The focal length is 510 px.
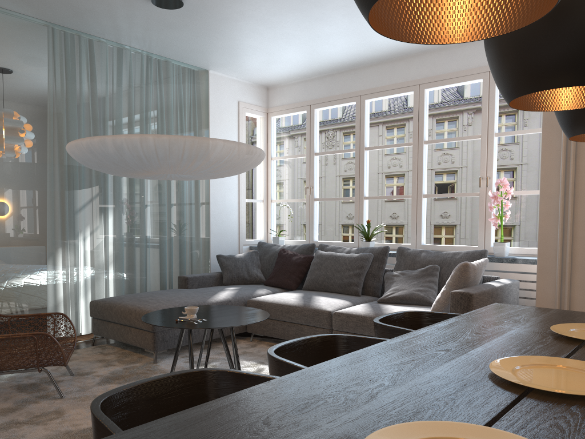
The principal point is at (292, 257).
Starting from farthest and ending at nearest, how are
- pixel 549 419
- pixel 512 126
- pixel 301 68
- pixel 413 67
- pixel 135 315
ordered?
pixel 512 126 > pixel 301 68 > pixel 413 67 > pixel 135 315 > pixel 549 419

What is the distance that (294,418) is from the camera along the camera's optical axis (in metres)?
1.08

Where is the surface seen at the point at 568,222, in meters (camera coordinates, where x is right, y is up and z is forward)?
(1.83, 0.23, 3.35)

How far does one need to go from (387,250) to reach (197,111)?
2586 millimetres

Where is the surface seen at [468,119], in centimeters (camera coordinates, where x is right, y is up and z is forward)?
(2012, 1572, 5766)

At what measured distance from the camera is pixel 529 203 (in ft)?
177

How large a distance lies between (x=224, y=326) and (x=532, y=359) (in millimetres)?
1897

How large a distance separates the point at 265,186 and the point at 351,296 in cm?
242

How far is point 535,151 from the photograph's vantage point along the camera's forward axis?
53.4 m

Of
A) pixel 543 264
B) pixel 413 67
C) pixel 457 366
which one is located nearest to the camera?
pixel 457 366

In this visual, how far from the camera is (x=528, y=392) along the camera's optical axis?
4.23 ft

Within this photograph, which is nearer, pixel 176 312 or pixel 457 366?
pixel 457 366

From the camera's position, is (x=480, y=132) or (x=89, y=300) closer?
(x=89, y=300)

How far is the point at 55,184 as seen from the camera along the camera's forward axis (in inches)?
173

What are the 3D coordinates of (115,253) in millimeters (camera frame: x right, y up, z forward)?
(-1704, 38, 4854)

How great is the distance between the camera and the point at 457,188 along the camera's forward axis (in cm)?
5881

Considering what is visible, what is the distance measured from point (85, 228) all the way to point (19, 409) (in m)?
2.06

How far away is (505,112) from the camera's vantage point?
55.1 metres

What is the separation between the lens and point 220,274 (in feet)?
17.8

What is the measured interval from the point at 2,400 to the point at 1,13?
118 inches

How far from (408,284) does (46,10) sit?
3669mm

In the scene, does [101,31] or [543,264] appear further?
[101,31]

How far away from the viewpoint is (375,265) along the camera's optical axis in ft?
15.4
